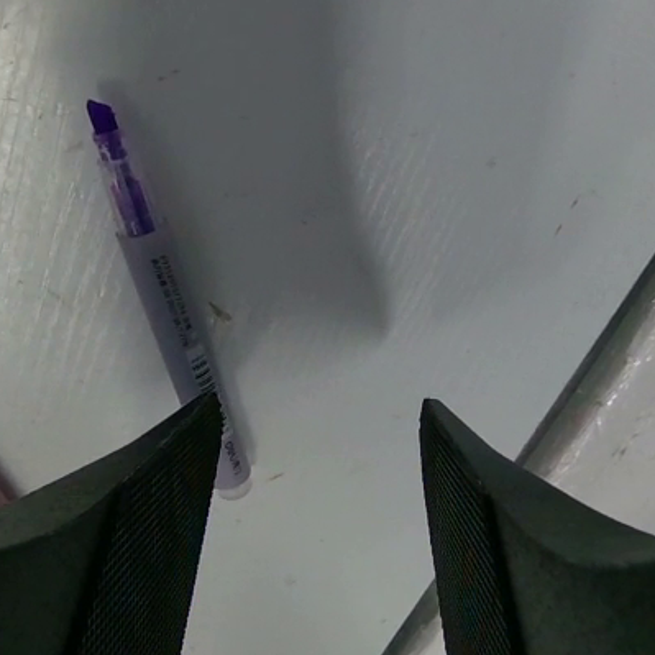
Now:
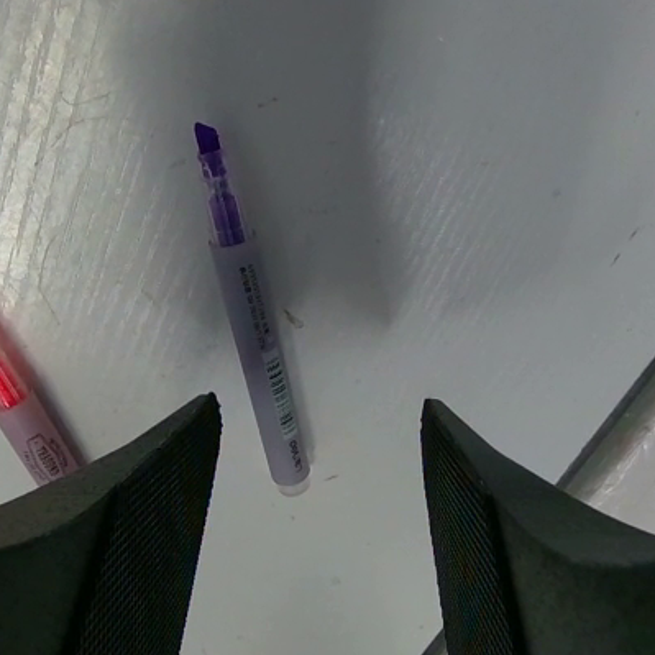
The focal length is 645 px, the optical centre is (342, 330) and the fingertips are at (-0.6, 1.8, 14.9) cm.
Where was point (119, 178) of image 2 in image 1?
[8, 166]
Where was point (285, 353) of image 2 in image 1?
[213, 350]
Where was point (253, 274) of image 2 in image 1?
[168, 266]
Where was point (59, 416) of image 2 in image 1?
out of view
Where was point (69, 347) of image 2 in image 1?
out of view
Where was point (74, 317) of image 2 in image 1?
out of view
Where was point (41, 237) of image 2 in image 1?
out of view
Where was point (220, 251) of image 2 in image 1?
[129, 243]
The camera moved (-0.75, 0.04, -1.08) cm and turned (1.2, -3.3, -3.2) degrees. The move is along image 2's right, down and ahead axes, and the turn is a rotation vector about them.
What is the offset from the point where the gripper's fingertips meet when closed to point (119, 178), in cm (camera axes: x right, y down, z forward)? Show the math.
In image 1: (8, 166)
Lens distortion: small
Corrected for the turn = (8, 166) rotated by (-1.2, 3.3, 3.2) degrees = (64, 168)
Disparity in x = 64 − 119 = -55 px
Pixels from centre = 64 − 342 = -278 px
Depth = (focal length × move right − pixels from centre × move ahead) / disparity = (645 × (-0.75) − (-278) × (-1.08)) / (-55) = (-483.75 − 300.24) / (-55) = -783.99 / (-55) = 14.3 cm
Right of the camera = (x − centre x) × depth / focal length = (119 − 342) × 14.3 / 645 = -4.9 cm
Down from the camera = (y − centre y) × depth / focal length = (178 − 330) × 14.3 / 645 = -3.4 cm
Offset = (right, down, depth) − fingertips = (-4.9, -3.4, 14.3) − (-0.6, 1.8, 14.9) = (-4.3, -5.2, -0.6) cm
Would the fingertips close on that exact spot? no
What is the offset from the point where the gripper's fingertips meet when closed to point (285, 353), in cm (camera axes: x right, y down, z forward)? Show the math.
In image 1: (213, 350)
Lens distortion: small
Corrected for the turn = (213, 350) rotated by (-1.2, 3.3, 3.2) degrees = (250, 357)
Disparity in x = 250 − 285 = -35 px
Pixels from centre = 250 − 342 = -92 px
Depth = (focal length × move right − pixels from centre × move ahead) / disparity = (645 × (-0.75) − (-92) × (-1.08)) / (-35) = (-483.75 − 99.36) / (-35) = -583.11 / (-35) = 16.7 cm
Right of the camera = (x − centre x) × depth / focal length = (285 − 342) × 16.7 / 645 = -1.5 cm
Down from the camera = (y − centre y) × depth / focal length = (353 − 330) × 16.7 / 645 = 0.6 cm
Offset = (right, down, depth) − fingertips = (-1.5, 0.6, 16.7) − (-0.6, 1.8, 14.9) = (-0.9, -1.2, 1.8) cm
Would the fingertips close on that exact spot? no
